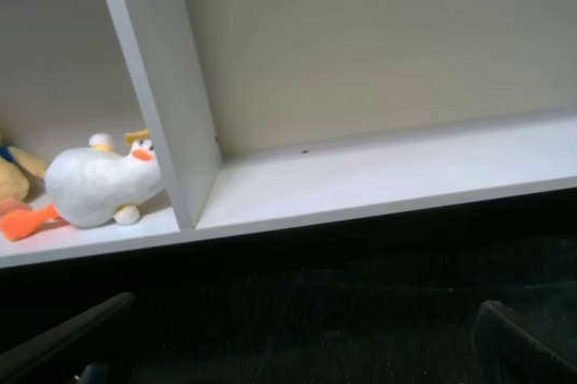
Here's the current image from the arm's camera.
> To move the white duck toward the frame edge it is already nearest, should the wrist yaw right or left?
Right
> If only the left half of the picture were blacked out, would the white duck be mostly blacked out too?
Yes
